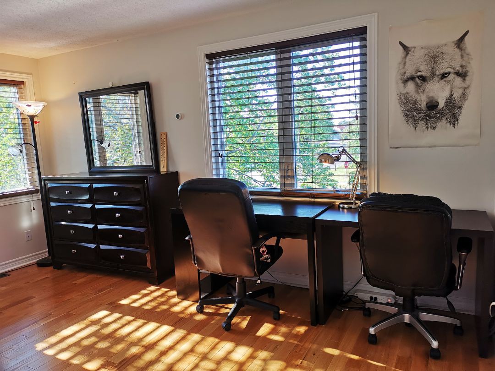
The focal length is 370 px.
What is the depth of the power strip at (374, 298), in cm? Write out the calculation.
Opposite edges: (353, 295), (395, 299)
Real span ≈ 31.3 cm
Apparent span = √((395 − 353)² + (299 − 295)²) = 42 px
Depth = focal length × real span / apparent span = 370 × 31.3 / 42 = 275.7 cm
